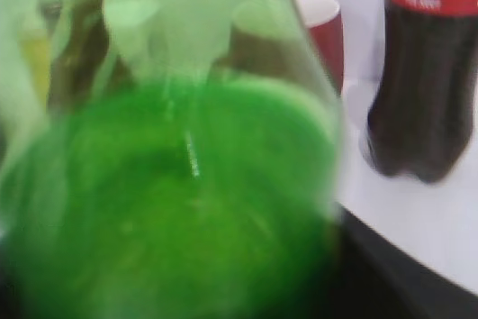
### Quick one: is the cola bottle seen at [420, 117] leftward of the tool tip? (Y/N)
N.

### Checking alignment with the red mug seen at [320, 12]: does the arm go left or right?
Right, no doubt.

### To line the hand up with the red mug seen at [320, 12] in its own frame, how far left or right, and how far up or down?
Go 0.102 metres to the right and 0.026 metres up.

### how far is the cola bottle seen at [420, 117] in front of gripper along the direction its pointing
Something like 0.134 metres.

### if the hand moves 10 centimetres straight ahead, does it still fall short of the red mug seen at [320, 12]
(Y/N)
Y.

